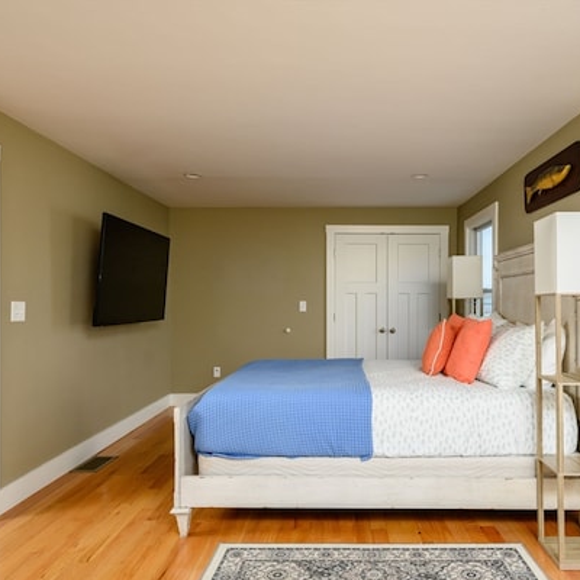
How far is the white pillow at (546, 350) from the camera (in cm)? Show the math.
Edge pixels: (553, 319), (529, 389)
Physical size ≈ 41.4 cm
Size in the image = sqrt((553 - 529)^2 + (389 - 319)^2) = 74 px
Focal length ≈ 490 px
Depth = focal length * physical size / size in the image = 490 * 41.4 / 74 = 274.1 cm
